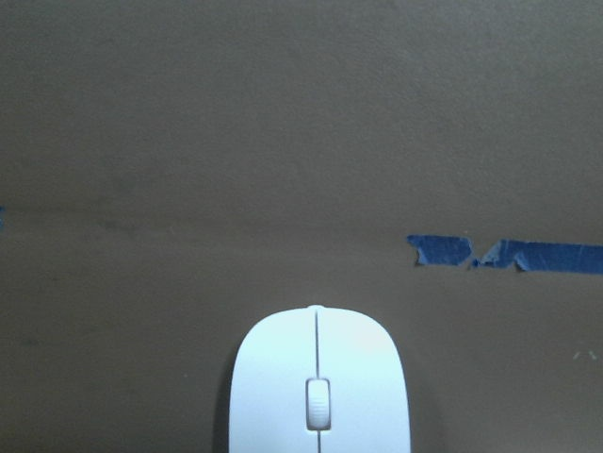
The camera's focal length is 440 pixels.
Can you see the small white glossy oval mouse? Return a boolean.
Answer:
true
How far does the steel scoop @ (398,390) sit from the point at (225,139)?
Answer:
I can't spot any steel scoop.
